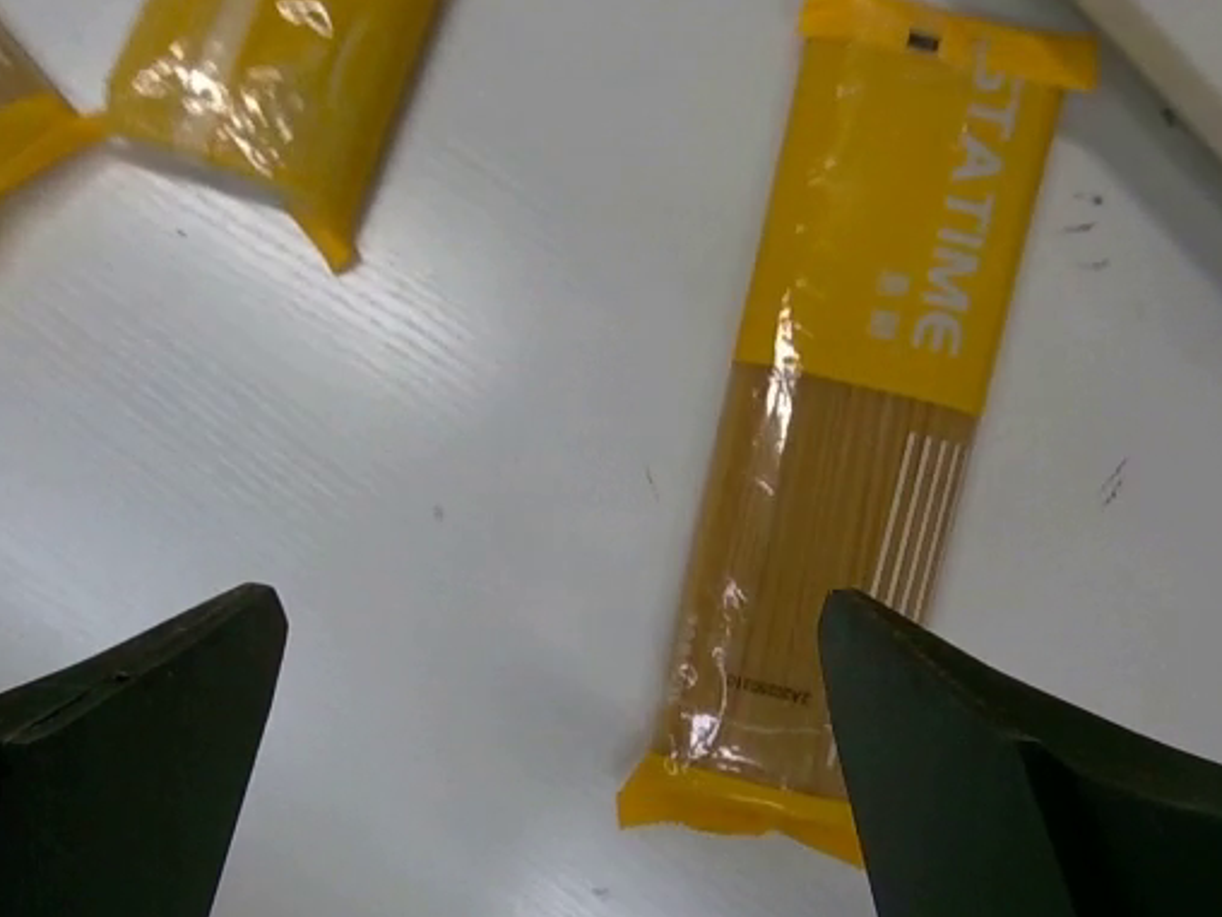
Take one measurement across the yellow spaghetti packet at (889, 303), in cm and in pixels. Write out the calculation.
Real size ≈ 26.4 cm
Edge pixels: (765, 832), (957, 15)
Apparent size = sqrt((957 - 765)^2 + (832 - 15)^2) = 839 px
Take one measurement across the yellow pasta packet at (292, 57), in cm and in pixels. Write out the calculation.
Real size ≈ 8.1 cm
Edge pixels: (145, 7), (402, 94)
Apparent size = sqrt((402 - 145)^2 + (94 - 7)^2) = 271 px
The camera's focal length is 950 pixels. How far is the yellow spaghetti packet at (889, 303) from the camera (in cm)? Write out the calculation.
Distance from the camera = focal length * real size / apparent size = 950 * 26.4 / 839 = 29.9 cm
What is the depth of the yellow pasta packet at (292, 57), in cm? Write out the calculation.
Distance from the camera = focal length * real size / apparent size = 950 * 8.1 / 271 = 28.4 cm
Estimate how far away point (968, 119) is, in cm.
29.2
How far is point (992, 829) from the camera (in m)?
0.088
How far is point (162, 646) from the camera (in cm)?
11.3
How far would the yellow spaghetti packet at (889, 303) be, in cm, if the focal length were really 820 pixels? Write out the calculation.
Distance from the camera = focal length * real size / apparent size = 820 * 26.4 / 839 = 25.8 cm
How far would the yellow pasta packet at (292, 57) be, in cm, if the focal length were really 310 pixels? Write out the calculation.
Distance from the camera = focal length * real size / apparent size = 310 * 8.1 / 271 = 9.3 cm
